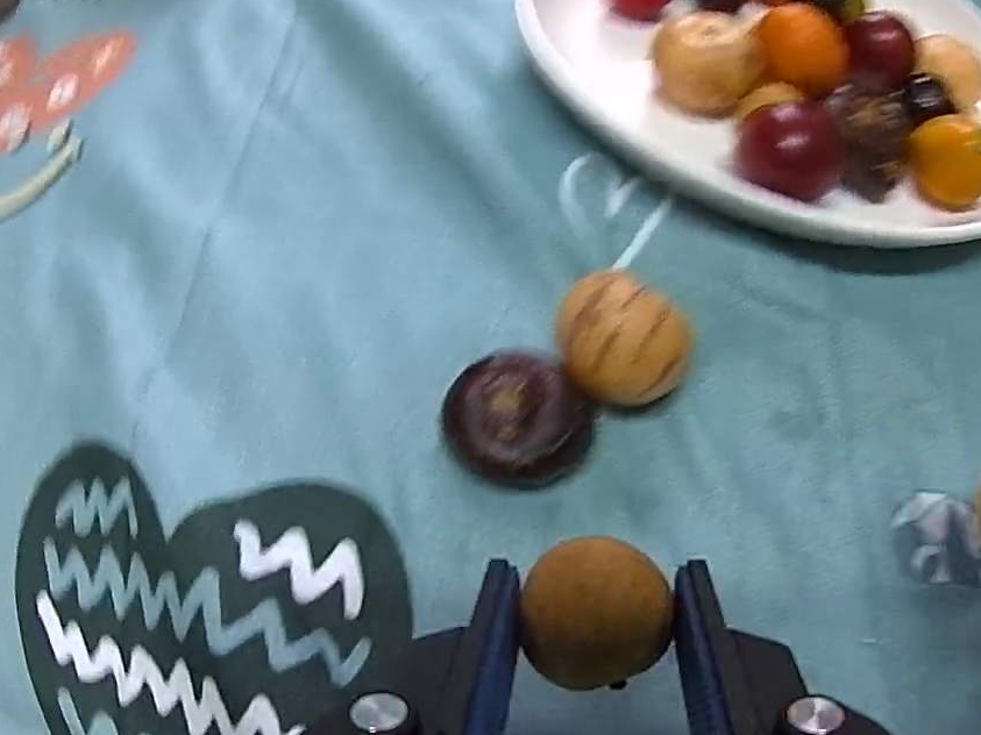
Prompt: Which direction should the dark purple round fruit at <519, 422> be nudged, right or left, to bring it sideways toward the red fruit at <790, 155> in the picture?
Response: right

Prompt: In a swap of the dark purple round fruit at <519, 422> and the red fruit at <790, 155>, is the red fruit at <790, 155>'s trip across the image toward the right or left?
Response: left

